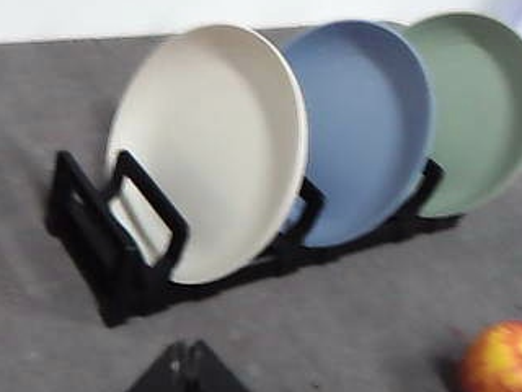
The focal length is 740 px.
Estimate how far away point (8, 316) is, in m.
0.53
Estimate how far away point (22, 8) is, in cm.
83.7
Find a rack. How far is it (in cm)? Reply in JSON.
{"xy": [132, 288], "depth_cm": 55.2}
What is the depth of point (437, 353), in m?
0.61
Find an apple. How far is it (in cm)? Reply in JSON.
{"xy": [513, 371], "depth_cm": 52.5}
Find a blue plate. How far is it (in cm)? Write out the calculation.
Location: (361, 75)
Edge pixels: (352, 22), (375, 226)
Apparent size = sqrt((375 - 352)^2 + (226 - 22)^2) = 205 px
Actual size: about 18.2 cm
Depth = focal length * actual size / apparent size = 740 * 18.2 / 205 = 65.7 cm
